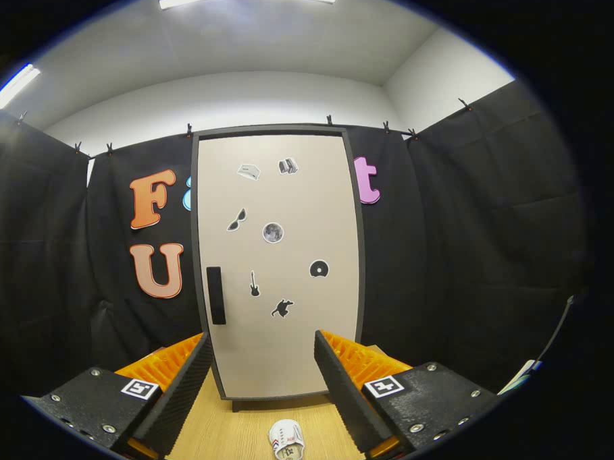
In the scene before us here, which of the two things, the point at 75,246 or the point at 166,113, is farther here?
the point at 166,113

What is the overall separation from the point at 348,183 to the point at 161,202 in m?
0.857

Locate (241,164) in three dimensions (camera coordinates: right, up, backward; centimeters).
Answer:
(-14.4, 17.5, -47.4)

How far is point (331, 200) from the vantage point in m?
0.503

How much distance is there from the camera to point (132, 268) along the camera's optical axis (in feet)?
2.727

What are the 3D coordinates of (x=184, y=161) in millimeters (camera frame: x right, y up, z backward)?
(-573, 398, -910)

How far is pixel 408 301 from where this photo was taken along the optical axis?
43.95 inches

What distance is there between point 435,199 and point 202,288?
3.839ft

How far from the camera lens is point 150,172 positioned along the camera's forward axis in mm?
874

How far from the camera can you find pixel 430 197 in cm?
108.2

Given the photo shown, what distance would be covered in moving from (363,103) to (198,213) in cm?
167.7

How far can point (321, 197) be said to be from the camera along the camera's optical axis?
49.9 cm

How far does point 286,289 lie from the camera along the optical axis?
47.3cm

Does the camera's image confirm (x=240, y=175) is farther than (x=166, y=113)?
No

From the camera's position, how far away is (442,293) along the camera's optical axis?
0.970m

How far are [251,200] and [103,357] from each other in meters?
1.201

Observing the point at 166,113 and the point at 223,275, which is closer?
the point at 223,275

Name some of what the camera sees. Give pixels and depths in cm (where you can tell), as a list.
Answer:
- shoe cabinet door (278, 262): 47.4 cm
- small shoe (287, 442)
- wooden floor (232, 437)
